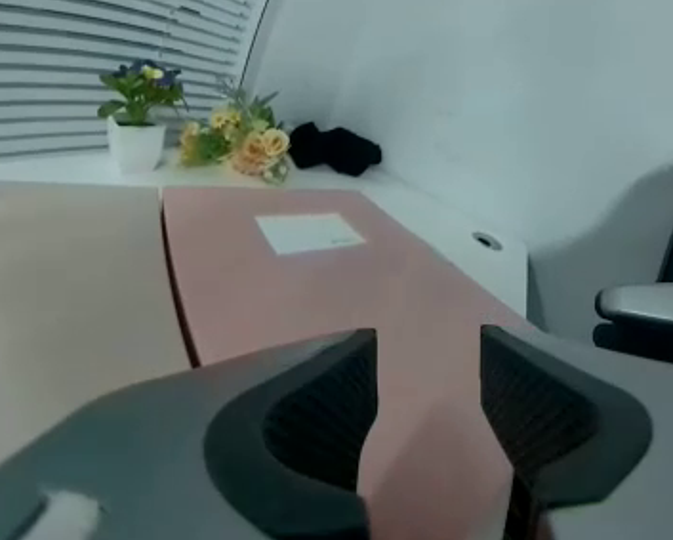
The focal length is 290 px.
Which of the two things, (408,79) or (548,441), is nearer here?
(548,441)

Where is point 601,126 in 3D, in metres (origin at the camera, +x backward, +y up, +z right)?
(-0.364, 0.264, 0.522)

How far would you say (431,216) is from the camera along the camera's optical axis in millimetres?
551

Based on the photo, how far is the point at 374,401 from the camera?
0.122 m

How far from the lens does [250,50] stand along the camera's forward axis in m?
0.453

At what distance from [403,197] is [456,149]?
172mm

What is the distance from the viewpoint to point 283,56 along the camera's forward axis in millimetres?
500

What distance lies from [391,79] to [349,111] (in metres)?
0.147

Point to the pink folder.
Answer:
(300, 273)

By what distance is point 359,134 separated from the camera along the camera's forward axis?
70.6 cm

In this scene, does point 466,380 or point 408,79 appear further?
point 408,79

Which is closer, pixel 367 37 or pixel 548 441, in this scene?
pixel 548 441

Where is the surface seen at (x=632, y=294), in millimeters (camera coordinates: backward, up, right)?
(-134, -33, 191)

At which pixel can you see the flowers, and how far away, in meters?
(235,144), 0.441 meters

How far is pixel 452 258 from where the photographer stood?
0.431 metres

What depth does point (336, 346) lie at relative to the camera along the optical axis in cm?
10.9

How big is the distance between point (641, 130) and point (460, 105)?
0.413 metres

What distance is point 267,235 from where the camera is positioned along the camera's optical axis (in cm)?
24.6
